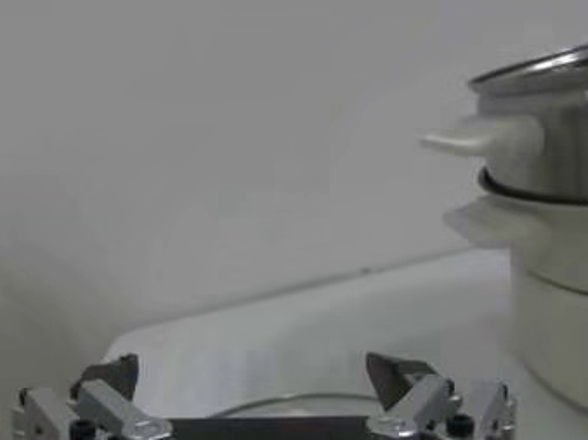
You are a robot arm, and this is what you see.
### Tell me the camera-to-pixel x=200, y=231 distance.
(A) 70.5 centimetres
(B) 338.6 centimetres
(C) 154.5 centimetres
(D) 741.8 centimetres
A

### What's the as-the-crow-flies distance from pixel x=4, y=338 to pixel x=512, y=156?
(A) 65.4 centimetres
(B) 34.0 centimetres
A

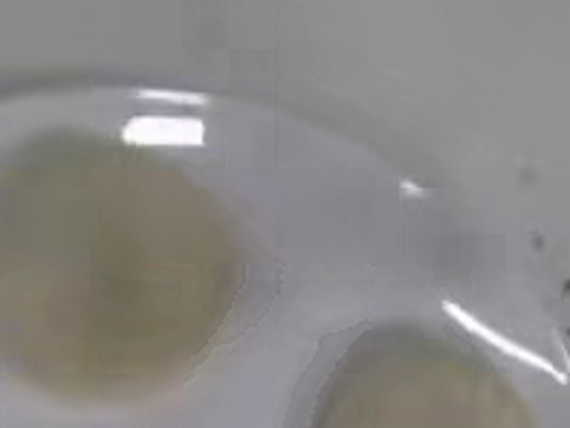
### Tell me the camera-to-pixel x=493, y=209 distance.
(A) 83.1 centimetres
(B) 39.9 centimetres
B

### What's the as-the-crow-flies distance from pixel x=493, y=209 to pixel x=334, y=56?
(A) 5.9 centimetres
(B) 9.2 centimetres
B

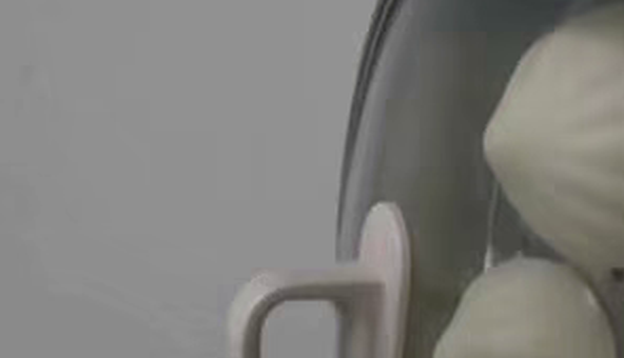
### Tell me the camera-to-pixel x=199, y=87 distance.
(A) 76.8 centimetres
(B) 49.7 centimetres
B

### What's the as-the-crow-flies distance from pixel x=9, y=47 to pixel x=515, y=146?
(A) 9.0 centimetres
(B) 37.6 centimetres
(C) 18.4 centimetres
B

